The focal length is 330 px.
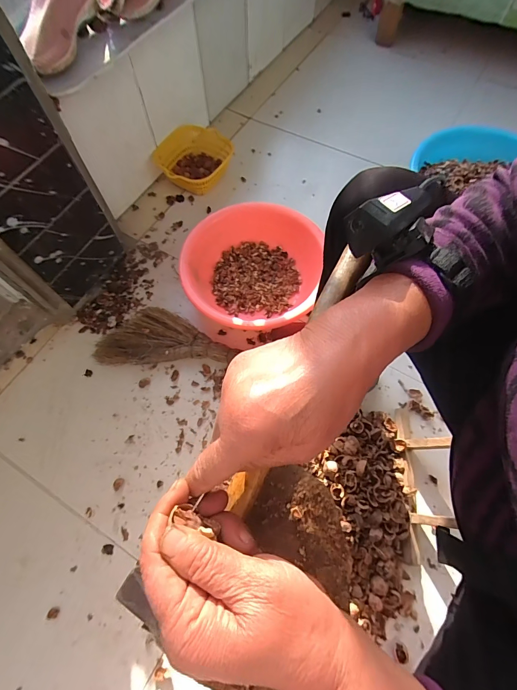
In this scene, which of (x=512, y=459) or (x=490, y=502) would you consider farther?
(x=490, y=502)

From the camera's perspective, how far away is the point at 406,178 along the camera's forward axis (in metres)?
0.37

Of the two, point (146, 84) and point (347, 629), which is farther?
point (146, 84)

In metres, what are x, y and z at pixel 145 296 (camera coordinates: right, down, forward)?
(-0.290, -0.124, 0.858)

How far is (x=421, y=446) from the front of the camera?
2.190 ft

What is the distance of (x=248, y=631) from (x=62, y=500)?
26.49 inches

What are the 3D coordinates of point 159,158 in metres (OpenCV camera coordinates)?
(-0.272, -0.513, 0.921)

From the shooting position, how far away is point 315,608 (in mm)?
168

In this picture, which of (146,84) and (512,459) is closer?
(512,459)

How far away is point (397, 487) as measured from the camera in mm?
626

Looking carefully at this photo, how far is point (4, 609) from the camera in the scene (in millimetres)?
608

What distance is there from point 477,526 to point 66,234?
32.46 inches

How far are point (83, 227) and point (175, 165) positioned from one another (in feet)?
1.28

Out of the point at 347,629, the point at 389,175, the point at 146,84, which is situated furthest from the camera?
the point at 146,84

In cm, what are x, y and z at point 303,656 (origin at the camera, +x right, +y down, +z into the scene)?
(2.1, 14.7, 15.8)

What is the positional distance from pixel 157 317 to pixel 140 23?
59.8 cm

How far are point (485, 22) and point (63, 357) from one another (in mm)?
1696

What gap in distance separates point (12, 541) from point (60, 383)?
1.042 feet

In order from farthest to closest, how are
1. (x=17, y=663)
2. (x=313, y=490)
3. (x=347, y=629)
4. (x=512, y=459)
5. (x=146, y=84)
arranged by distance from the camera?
(x=146, y=84) > (x=17, y=663) > (x=313, y=490) > (x=512, y=459) > (x=347, y=629)

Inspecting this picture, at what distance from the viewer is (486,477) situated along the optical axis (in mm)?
281

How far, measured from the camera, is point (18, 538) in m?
0.65

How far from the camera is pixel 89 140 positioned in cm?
79.0

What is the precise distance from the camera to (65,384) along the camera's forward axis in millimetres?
773
